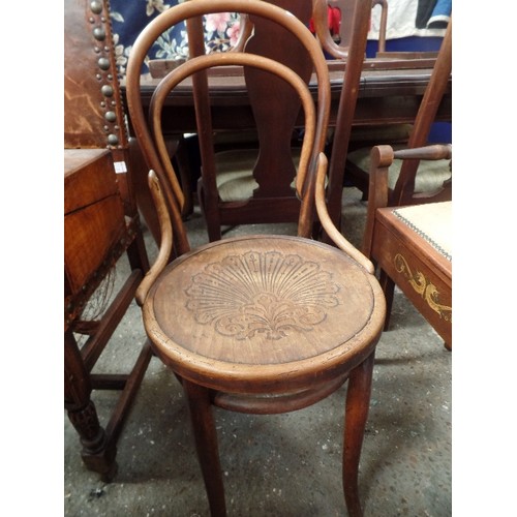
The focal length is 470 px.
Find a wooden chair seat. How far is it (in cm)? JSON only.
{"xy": [264, 318], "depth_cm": 81.1}
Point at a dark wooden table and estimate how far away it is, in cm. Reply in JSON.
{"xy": [372, 101], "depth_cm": 135.8}
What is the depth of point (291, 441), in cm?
111.4
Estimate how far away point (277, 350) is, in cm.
74.3
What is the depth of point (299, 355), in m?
0.73
